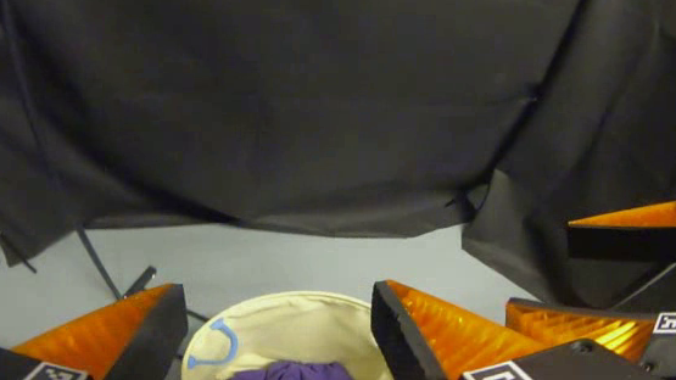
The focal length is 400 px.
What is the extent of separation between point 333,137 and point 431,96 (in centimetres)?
24.7

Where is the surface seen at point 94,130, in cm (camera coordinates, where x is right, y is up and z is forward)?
(-53.8, 12.7, 73.5)

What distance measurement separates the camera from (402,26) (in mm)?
699

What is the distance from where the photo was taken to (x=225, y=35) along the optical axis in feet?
2.13

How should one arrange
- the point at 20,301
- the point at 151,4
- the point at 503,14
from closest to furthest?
1. the point at 151,4
2. the point at 503,14
3. the point at 20,301

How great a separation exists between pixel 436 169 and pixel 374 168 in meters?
0.17

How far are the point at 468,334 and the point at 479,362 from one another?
0.057 ft

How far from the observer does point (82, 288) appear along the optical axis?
96.2 cm

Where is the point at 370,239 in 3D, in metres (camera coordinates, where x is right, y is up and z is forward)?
(0.095, -0.161, 1.100)

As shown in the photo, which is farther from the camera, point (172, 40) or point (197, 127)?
point (197, 127)

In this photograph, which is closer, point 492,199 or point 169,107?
point 169,107

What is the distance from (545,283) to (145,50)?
3.697ft

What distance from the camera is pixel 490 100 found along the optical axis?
0.87 metres

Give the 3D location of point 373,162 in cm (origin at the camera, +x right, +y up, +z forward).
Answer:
(8.7, 7.4, 95.1)

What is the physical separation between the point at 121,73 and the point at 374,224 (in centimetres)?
76.6

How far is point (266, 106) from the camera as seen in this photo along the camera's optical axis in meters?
0.80

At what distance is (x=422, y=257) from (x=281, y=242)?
15.37 inches

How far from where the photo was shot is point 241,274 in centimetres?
100.2

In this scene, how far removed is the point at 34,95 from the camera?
0.63 metres

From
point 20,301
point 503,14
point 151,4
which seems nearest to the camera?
point 151,4

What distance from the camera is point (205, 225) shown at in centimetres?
109.2

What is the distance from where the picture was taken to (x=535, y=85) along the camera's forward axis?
0.87 meters

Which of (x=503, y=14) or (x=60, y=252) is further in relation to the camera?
(x=60, y=252)
